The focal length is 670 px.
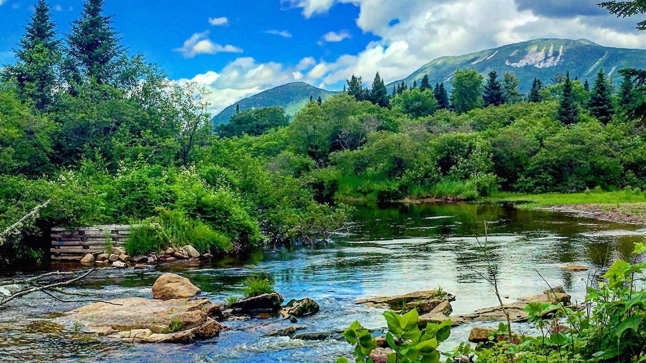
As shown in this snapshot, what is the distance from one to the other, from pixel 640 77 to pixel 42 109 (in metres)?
29.2

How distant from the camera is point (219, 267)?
20989mm

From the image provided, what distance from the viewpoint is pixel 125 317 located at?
12.6 m

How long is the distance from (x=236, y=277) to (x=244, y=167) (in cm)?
1250

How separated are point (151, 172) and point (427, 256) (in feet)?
40.2

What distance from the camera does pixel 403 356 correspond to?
288cm

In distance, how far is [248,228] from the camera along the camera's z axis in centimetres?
2602

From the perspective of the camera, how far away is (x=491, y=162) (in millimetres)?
58621

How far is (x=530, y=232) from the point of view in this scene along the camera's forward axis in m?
29.1

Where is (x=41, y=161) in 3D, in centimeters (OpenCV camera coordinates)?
(-1230, -93, 2762)

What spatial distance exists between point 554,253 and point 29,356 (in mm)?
16948

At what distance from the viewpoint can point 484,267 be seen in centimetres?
1911

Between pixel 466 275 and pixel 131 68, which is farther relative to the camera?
pixel 131 68

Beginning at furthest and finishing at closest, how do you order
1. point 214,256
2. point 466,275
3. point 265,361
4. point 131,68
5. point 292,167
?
point 292,167 > point 131,68 > point 214,256 > point 466,275 > point 265,361

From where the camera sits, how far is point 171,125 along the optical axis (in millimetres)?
33909

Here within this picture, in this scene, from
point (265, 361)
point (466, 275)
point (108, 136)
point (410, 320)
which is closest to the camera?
point (410, 320)

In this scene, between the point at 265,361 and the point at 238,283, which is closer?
the point at 265,361

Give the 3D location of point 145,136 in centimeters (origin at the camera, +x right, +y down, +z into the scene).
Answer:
(-855, -218, 3128)

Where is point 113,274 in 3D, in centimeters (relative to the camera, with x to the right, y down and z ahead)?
(-626, 276, 1909)

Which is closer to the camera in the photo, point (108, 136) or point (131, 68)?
point (108, 136)

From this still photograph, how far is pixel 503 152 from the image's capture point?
2387 inches

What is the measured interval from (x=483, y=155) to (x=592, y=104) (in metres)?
23.8

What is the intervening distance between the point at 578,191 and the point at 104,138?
38.6m
